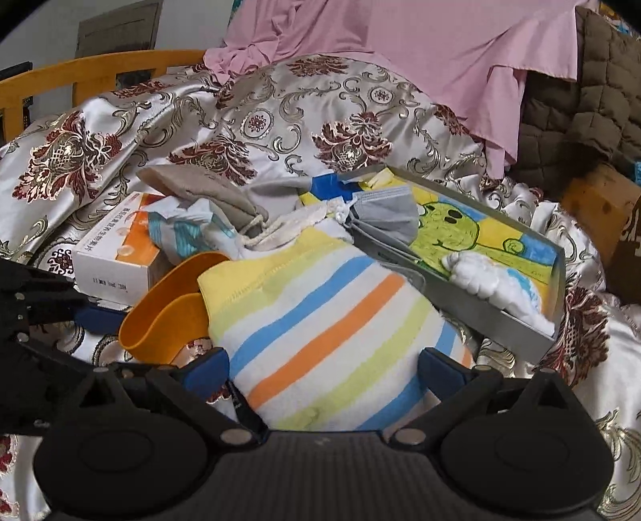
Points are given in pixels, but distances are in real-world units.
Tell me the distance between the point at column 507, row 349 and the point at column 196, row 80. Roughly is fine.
roughly 721 mm

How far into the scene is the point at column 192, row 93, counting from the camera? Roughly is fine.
roughly 444 mm

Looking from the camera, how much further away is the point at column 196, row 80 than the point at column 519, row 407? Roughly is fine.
roughly 440 mm

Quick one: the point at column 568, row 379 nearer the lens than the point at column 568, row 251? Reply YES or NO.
YES

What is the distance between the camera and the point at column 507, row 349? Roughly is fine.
roughly 233 mm

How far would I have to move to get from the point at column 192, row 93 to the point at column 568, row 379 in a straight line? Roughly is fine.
roughly 717 mm

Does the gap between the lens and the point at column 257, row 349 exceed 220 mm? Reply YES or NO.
NO

